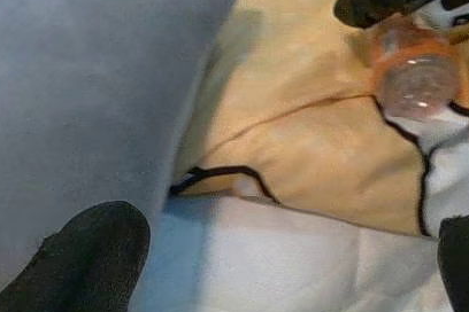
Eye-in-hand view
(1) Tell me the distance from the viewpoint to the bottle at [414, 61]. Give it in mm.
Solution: ~296 mm
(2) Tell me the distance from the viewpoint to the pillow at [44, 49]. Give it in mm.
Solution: ~216 mm
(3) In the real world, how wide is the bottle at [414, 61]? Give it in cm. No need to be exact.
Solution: ~5 cm
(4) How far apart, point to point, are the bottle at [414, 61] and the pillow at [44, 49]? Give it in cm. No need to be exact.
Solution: ~21 cm
